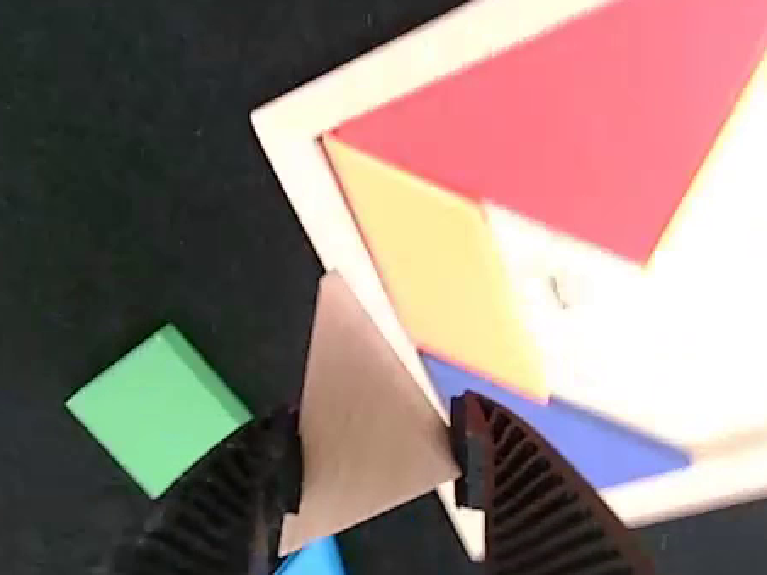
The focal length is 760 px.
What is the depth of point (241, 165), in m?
0.17
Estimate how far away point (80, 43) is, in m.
0.16
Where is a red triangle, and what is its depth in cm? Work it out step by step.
Location: (586, 128)
Endpoints: (576, 17), (668, 219)
Size in the image = √((668 - 576)² + (219 - 17)²) = 222 px
Real size ≈ 4.5 cm
Depth = focal length · real size / size in the image = 760 · 4.5 / 222 = 15.4 cm
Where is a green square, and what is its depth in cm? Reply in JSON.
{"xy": [160, 407], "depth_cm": 19.1}
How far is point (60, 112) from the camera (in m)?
0.17
